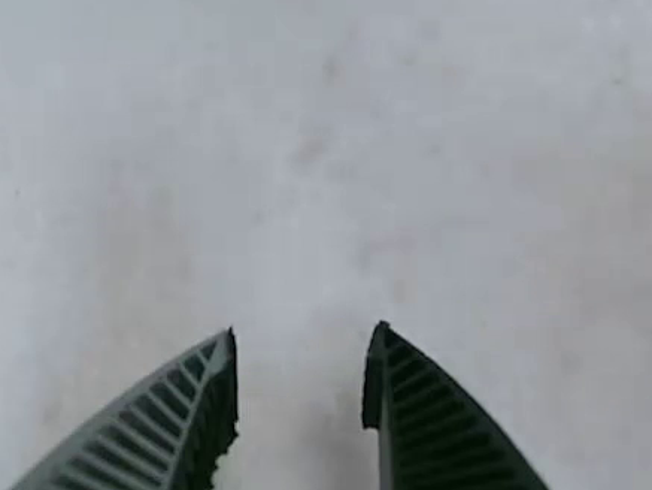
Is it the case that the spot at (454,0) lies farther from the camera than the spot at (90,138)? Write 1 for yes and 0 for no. 0
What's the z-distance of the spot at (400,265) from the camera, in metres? approximately 0.140 m
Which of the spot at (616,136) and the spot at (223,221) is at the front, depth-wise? the spot at (616,136)
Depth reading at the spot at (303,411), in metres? approximately 0.140 m
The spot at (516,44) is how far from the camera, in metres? approximately 0.143 m
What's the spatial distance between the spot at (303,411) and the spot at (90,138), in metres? approximately 0.092 m
